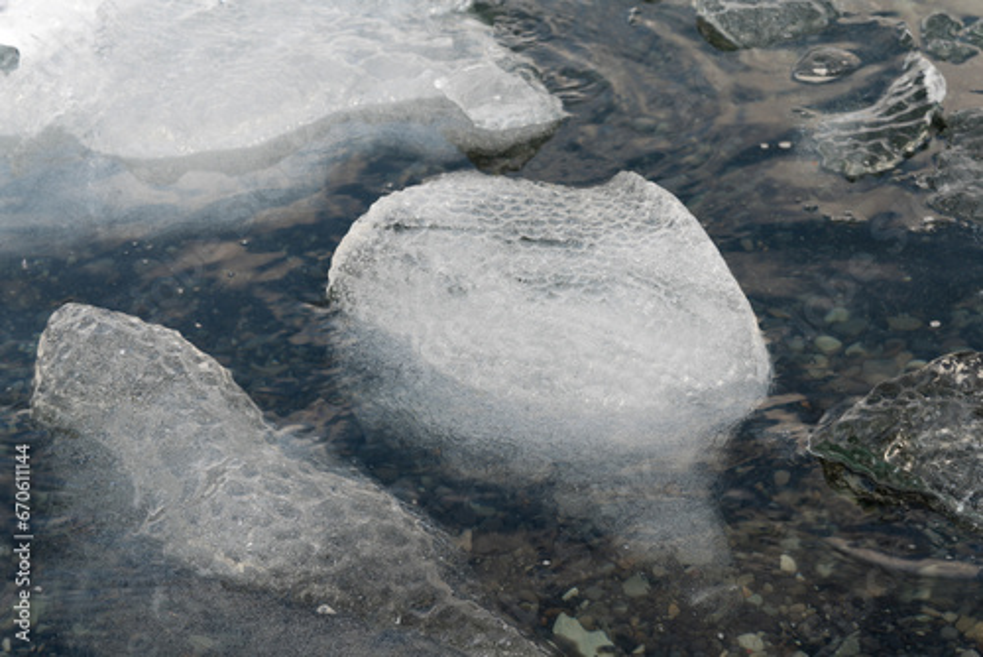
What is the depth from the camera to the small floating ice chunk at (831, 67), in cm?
368.4
